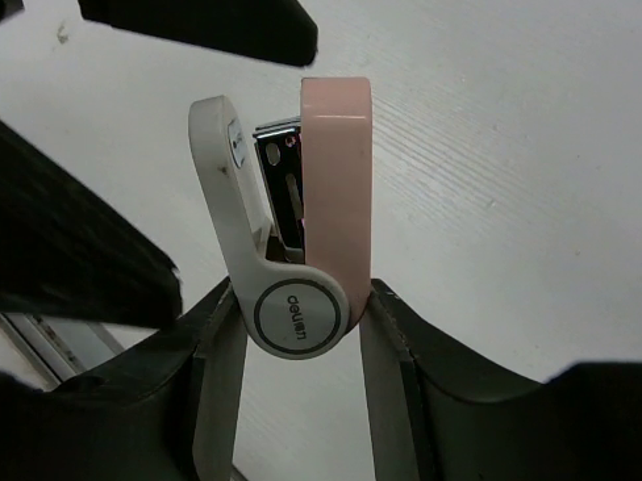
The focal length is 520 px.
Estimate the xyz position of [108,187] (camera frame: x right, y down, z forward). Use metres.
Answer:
(-0.155, -0.039, 0.370)

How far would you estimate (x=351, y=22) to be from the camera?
35.5 centimetres

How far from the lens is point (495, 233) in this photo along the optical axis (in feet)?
0.998

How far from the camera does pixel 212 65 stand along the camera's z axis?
1.224 feet

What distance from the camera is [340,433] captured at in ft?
0.984

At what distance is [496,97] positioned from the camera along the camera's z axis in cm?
32.1

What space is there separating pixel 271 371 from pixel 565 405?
0.288 metres

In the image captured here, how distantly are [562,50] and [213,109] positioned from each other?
0.284 meters

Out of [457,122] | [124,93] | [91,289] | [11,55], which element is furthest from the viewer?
[11,55]

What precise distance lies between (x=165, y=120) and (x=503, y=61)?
23.5 cm

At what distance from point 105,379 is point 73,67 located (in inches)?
15.81

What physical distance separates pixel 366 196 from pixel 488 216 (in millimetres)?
211

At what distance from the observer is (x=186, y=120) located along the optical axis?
36.8cm

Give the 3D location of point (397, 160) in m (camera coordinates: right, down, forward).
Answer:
(0.048, -0.050, 0.326)

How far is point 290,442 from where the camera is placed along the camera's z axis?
305mm

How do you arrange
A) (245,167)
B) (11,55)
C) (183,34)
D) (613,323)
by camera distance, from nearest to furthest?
(245,167) → (183,34) → (613,323) → (11,55)

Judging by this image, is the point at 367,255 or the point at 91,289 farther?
the point at 367,255

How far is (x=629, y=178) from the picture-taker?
29.4 cm

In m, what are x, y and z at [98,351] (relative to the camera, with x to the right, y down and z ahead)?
(-0.150, 0.075, 0.346)

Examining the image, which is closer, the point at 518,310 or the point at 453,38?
the point at 518,310

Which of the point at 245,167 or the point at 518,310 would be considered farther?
the point at 518,310

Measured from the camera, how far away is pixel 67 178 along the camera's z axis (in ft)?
0.231
